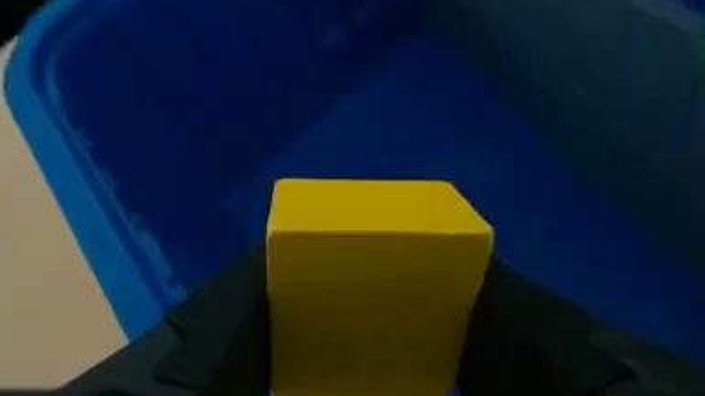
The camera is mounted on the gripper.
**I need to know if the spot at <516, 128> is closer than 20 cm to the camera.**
no

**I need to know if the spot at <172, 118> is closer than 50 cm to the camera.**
yes

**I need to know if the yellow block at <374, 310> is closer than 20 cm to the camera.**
yes

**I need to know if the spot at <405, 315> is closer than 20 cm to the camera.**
yes

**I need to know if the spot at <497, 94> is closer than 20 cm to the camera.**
no

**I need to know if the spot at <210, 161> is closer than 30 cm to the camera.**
no

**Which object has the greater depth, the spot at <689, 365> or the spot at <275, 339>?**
the spot at <275, 339>

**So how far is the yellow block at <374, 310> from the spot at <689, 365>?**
approx. 4.0 cm

